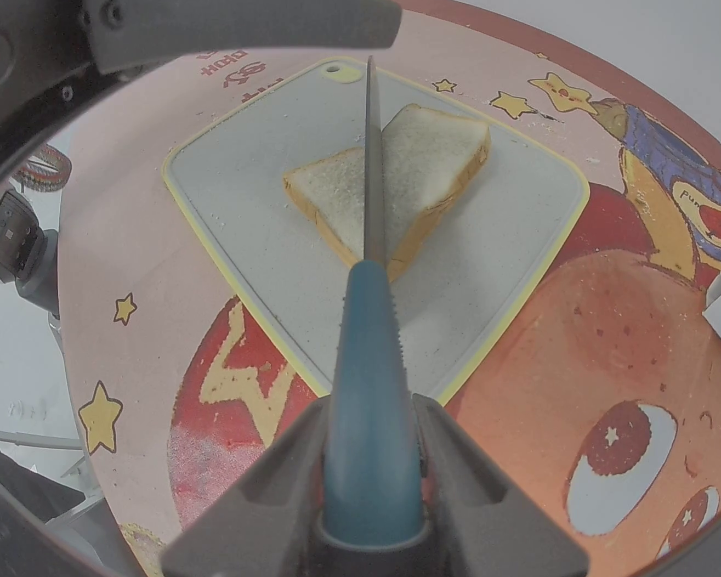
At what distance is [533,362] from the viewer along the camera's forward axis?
0.12 m

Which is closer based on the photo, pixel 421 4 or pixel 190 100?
pixel 190 100

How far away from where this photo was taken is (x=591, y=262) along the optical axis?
12.7 centimetres

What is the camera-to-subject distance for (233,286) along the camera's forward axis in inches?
5.71

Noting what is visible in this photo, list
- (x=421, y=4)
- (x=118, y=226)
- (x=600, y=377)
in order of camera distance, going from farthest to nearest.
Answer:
1. (x=421, y=4)
2. (x=118, y=226)
3. (x=600, y=377)

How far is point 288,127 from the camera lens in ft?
0.62

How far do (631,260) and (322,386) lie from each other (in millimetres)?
181

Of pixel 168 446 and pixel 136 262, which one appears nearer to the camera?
pixel 168 446

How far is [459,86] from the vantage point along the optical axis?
0.637ft

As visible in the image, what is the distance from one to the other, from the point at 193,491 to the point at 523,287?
18.5 centimetres

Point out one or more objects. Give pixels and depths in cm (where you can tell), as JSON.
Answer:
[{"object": "knife", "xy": [368, 196]}, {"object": "pale cutting board", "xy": [256, 161], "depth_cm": 17.9}]

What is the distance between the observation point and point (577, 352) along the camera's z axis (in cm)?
11.3

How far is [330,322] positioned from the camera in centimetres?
13.1

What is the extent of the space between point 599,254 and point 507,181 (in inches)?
2.68

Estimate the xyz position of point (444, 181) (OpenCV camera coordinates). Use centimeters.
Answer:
(3.9, -4.9, 12.3)

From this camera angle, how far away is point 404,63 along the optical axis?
0.21 metres

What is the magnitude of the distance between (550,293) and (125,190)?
316mm

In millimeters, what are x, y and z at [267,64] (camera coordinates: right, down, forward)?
(-105, -238, 246)
